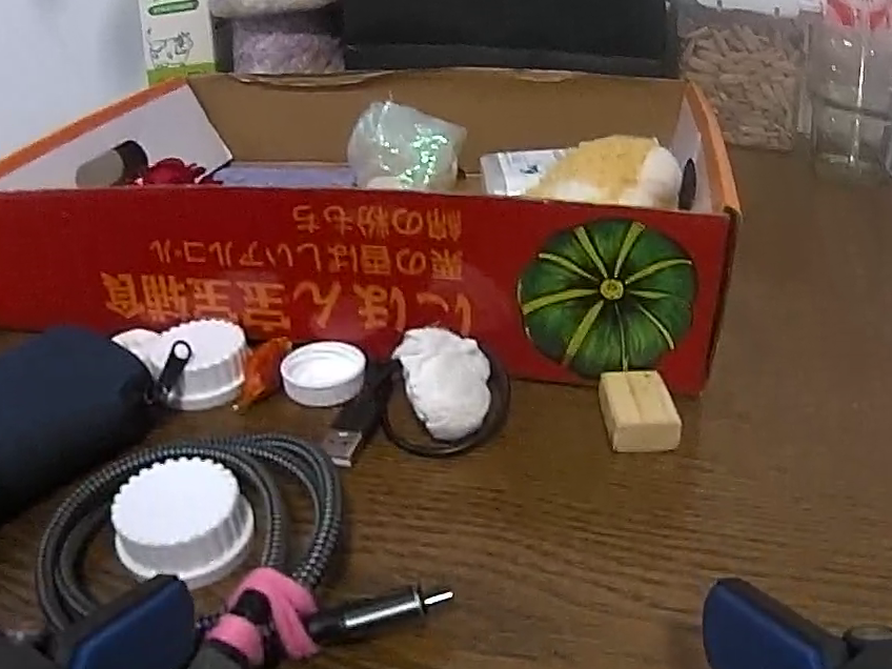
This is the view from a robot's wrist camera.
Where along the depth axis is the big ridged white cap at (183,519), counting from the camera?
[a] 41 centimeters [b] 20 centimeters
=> [b] 20 centimeters
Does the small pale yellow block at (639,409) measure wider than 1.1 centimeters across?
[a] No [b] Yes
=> [b] Yes
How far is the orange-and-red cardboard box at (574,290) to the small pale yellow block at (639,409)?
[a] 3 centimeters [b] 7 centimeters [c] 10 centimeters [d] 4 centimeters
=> [d] 4 centimeters
